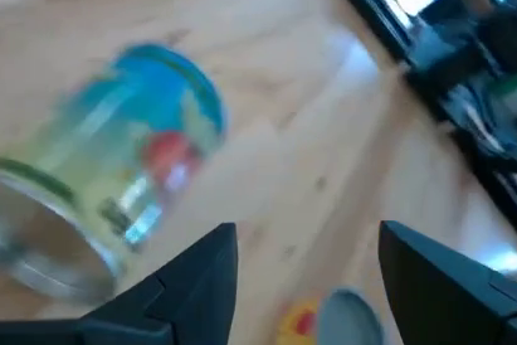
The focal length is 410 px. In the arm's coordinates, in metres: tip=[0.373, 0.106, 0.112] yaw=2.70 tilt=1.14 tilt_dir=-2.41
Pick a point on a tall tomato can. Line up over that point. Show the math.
Tall tomato can: pixel (58, 200)
Where the gripper would land: (120, 332)
Gap right in the picture ≈ -0.054 m
Gap up in the picture ≈ 0.016 m
Picture right, in the arm's axes = (cos(yaw), sin(yaw)) = (cos(2.70), sin(2.70)) = (-0.904, 0.427)
Picture up, in the arm's axes = (-sin(yaw), cos(yaw)) = (-0.427, -0.904)
Move = gap right × picture right + gap up × picture up = -0.054 × (-0.904, 0.427) + 0.016 × (-0.427, -0.904) = (0.042, -0.038) m
Target = tip + move = (0.373, 0.106) + (0.042, -0.038) = (0.415, 0.068) m
Distance to move = √(0.042² + (-0.038)²) = 0.057 m
Lined up already (within 0.02 m)? 0.057 ≥ 0.02, so no
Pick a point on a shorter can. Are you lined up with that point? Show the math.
Shorter can: pixel (332, 343)
Where the gripper would land: (120, 332)
Gap right in the picture ≈ 0.109 m
Gap up in the picture ≈ 0.008 m, ignoring height (the point only appears below the landing spot because of the viewpoint)
Picture right, in the arm's axes = (cos(yaw), sin(yaw)) = (cos(2.70), sin(2.70)) = (-0.904, 0.427)
Picture up, in the arm's axes = (-sin(yaw), cos(yaw)) = (-0.427, -0.904)
Move = gap right × picture right + gap up × picture up = 0.109 × (-0.904, 0.427) + 0.008 × (-0.427, -0.904) = (-0.102, 0.039) m
Target = tip + move = (0.373, 0.106) + (-0.102, 0.039) = (0.271, 0.145) m
Distance to move = √((-0.102)² + 0.039²) = 0.109 m
Lined up (within 0.02 m)? 0.109 ≥ 0.02, so no
